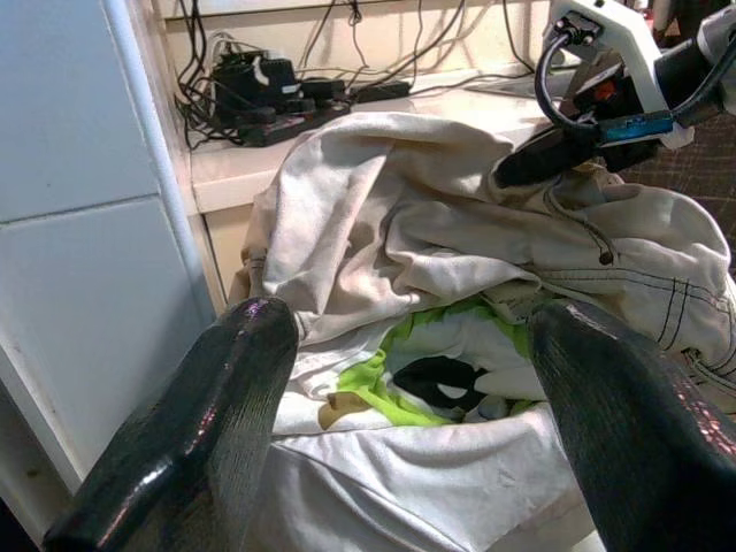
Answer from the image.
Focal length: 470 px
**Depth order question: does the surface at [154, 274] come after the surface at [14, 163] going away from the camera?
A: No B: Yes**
B

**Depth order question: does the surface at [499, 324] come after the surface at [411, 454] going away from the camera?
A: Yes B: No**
A

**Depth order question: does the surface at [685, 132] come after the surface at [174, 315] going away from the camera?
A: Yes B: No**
B

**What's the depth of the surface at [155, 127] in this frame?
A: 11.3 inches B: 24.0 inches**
A

